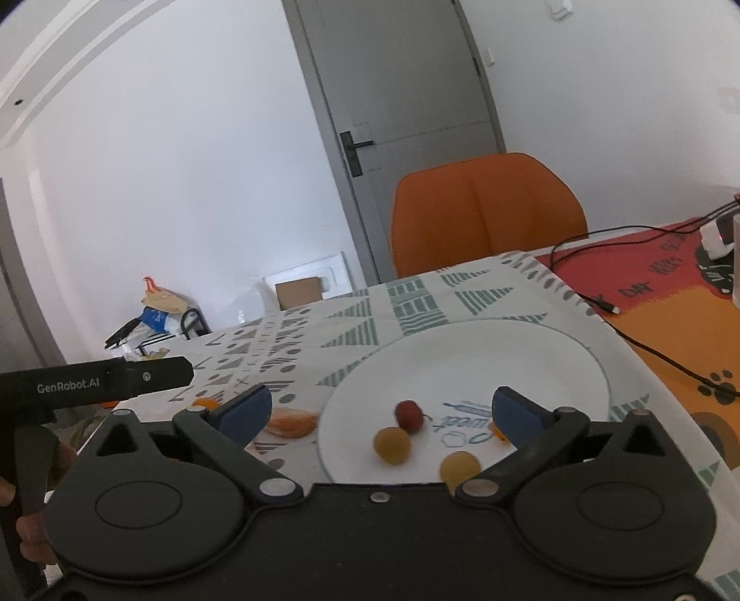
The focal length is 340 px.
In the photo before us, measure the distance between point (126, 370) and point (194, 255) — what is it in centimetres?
189.0

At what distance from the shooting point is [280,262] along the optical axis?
1.804 meters

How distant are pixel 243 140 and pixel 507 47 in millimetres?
1359

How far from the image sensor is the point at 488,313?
39.5cm

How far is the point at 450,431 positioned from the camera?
246 millimetres

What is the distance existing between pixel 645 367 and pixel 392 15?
1.901 m

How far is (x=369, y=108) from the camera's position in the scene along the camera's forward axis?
1.512m

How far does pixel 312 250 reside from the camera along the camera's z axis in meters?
1.785

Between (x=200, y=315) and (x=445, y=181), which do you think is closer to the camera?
(x=445, y=181)

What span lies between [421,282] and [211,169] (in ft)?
5.208

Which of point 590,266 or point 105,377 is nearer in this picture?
point 105,377

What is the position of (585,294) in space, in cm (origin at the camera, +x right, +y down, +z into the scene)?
(25.7, -1.4, 37.9)

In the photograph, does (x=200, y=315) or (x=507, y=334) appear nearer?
(x=507, y=334)

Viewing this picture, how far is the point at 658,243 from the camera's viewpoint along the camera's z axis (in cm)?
43.5

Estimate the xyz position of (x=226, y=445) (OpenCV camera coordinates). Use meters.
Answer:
(-0.035, 0.032, 0.069)

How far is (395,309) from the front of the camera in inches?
18.54

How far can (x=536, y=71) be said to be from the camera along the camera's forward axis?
39.09 inches

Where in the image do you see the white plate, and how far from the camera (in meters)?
[531, 352], 0.270 meters
